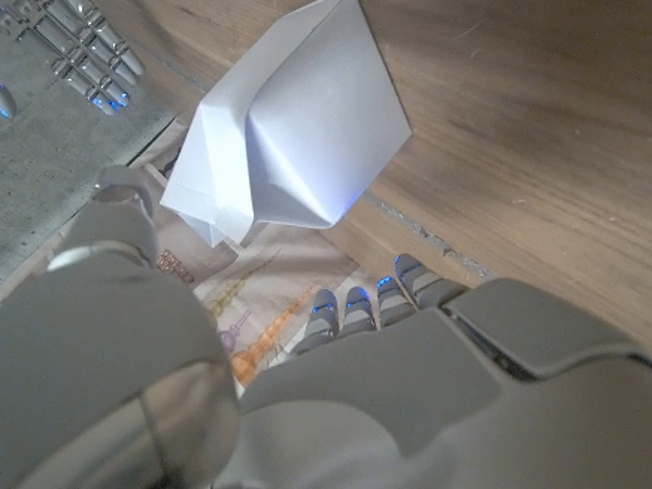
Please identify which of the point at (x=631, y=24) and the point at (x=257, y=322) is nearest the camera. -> the point at (x=631, y=24)
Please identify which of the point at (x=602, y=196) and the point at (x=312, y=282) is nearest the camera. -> the point at (x=602, y=196)
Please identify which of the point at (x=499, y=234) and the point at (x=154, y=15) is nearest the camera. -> the point at (x=499, y=234)
